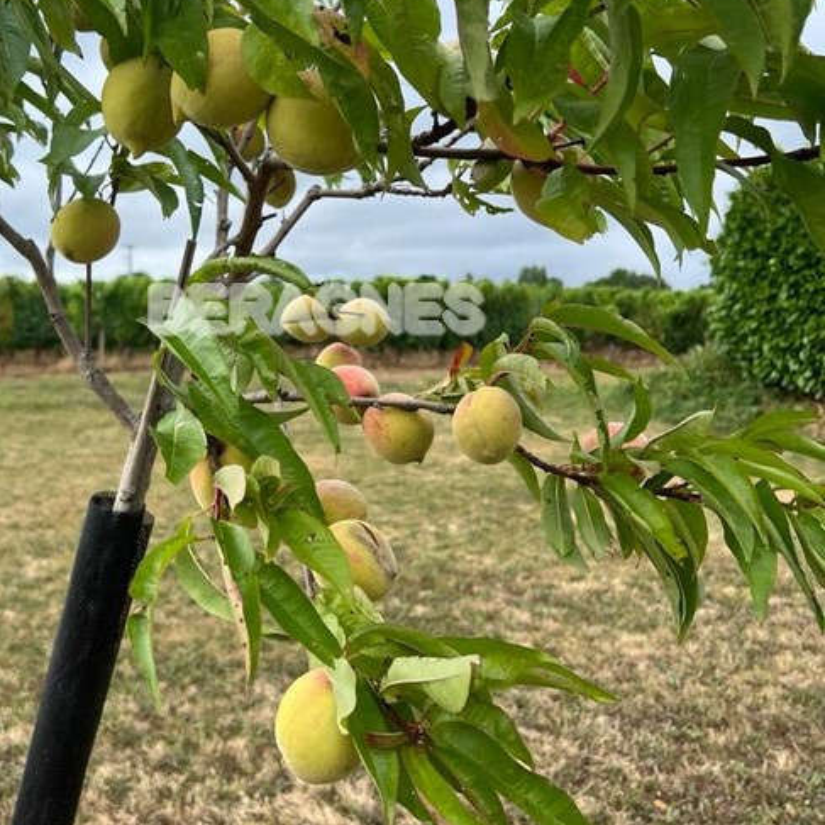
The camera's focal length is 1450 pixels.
Q1. From the unripe peach seen at 312,730, how far is point 104,546?
A1. approx. 295 millimetres

Q2. What's the distance to the unripe peach seen at 312,730 from the camera position?
A2. approx. 847 millimetres

Q3. What's the distance to point 104,546 from the camera position?
A3. approx. 1087 millimetres

Q4. How much distance lies between point 92,227 and point 336,753, point to point?
A4. approx. 444 millimetres

Q5. Which of point 336,753 and point 92,227 is the camera farther from?
A5. point 92,227

Q6. Point 436,758 — depth?
A6. approx. 822 millimetres

